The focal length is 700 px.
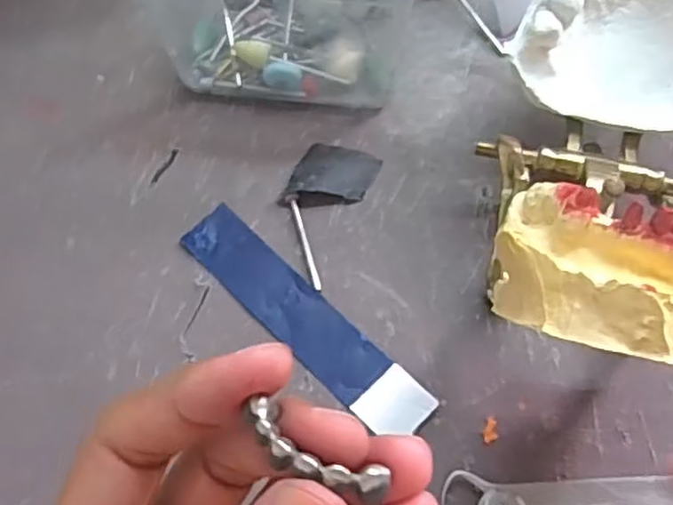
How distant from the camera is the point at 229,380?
140 mm

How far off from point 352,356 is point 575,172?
0.306 feet

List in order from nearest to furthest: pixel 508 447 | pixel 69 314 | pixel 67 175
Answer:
pixel 508 447 → pixel 69 314 → pixel 67 175

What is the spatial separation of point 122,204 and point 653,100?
0.614 ft

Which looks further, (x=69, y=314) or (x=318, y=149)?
(x=318, y=149)

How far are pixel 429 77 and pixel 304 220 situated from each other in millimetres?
83

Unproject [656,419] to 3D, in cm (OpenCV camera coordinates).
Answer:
(9.8, 5.1, 21.6)

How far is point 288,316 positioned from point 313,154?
0.215 feet

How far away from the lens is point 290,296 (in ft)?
0.778

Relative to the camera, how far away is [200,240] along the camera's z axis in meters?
0.248

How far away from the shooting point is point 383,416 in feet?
0.710

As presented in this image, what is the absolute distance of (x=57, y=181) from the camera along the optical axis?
26.4 centimetres

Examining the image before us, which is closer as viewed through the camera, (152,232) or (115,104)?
(152,232)

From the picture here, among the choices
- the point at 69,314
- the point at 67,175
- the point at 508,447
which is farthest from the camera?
the point at 67,175

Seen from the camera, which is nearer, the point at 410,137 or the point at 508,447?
the point at 508,447

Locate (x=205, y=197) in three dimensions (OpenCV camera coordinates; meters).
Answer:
(-0.048, -0.020, 0.260)

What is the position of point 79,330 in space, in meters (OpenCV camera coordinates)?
(-0.086, 0.026, 0.236)

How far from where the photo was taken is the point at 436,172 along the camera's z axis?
10.31 inches

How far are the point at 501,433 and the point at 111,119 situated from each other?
187 mm

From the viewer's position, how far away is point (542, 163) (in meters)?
0.228

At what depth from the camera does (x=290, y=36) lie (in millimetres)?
276

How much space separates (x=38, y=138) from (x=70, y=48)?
4.7 centimetres

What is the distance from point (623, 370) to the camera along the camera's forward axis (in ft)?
0.736
